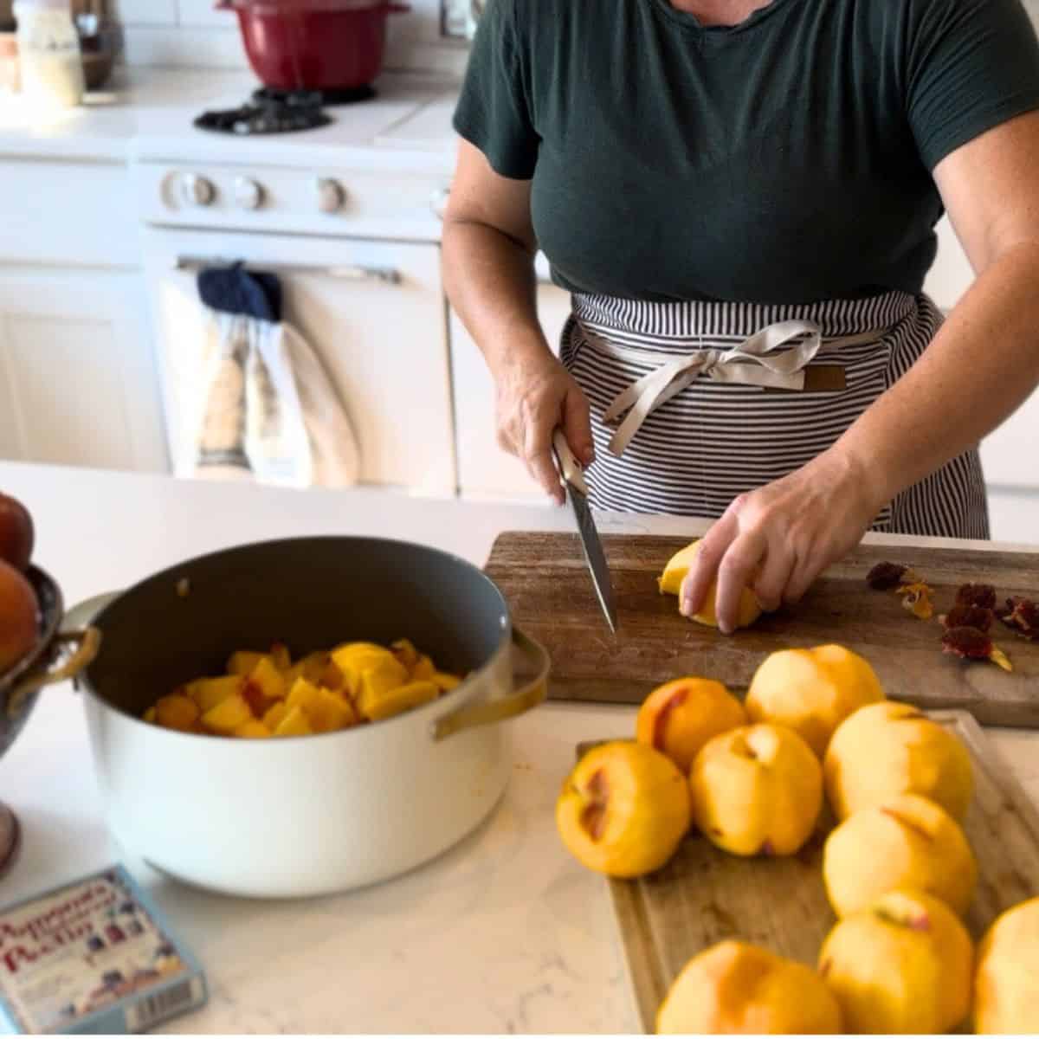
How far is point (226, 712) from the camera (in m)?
0.690
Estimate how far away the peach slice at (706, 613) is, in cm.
91.1
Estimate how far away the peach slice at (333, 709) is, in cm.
67.7
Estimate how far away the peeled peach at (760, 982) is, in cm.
50.9
